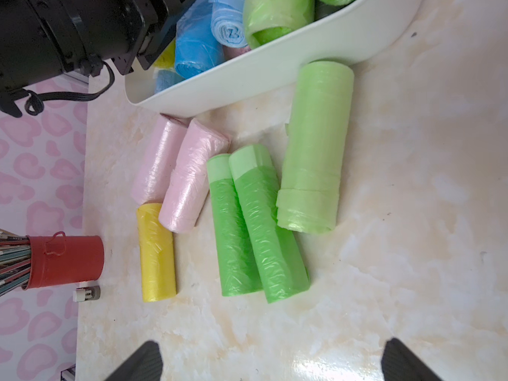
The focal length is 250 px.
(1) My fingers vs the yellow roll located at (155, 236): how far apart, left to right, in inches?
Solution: 6.4 in left.
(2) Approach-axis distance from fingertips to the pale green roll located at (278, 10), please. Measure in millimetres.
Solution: 169 mm.
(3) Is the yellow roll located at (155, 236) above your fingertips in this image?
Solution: Yes.
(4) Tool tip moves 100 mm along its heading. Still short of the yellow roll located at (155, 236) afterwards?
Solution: Yes.
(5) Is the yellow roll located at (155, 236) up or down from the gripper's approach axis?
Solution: Down.
